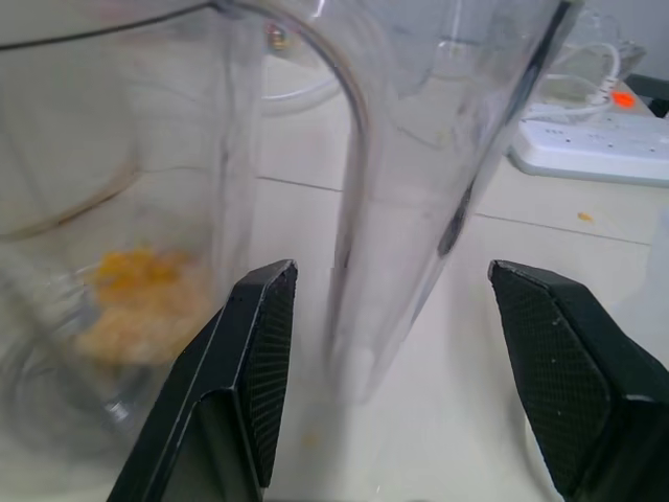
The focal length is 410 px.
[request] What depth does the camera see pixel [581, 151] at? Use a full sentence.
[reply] Pixel [581, 151] appears at a camera distance of 0.355 m.
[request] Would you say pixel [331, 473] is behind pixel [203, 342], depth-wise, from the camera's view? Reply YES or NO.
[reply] YES
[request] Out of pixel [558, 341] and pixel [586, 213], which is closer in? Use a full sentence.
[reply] Looking at pixel [558, 341] and pixel [586, 213], the camera sits closer to pixel [558, 341].
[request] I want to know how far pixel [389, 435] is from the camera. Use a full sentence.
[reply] Pixel [389, 435] sits 0.172 m from the camera.
